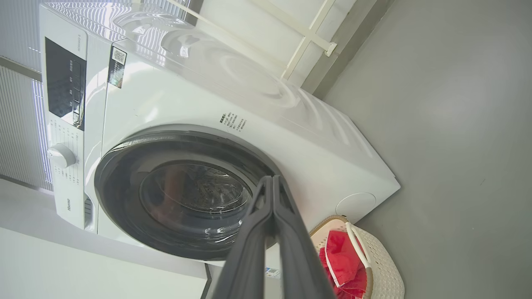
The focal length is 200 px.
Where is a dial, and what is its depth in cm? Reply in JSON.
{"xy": [61, 156], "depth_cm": 43.4}
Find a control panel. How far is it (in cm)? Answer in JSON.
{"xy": [64, 82], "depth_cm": 35.5}
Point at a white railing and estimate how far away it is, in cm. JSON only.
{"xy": [308, 41], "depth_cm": 112.7}
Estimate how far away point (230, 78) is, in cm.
47.6
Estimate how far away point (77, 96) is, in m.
0.370
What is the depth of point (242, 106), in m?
0.390
